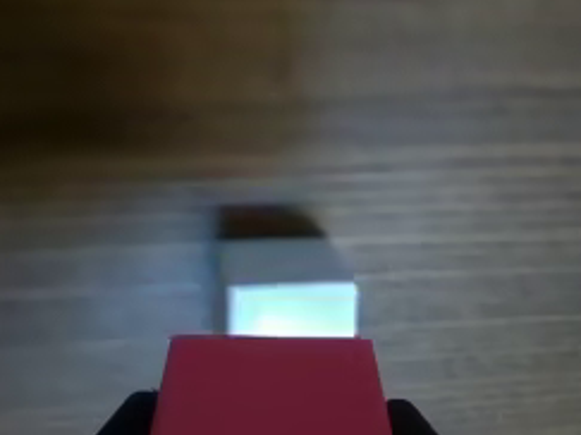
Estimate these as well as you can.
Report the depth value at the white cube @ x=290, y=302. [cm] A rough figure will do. about 15 cm
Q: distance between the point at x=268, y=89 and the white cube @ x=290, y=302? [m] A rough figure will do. about 0.05 m
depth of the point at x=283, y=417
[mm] about 84 mm
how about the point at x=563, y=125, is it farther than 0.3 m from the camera no
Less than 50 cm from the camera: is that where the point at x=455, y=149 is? yes
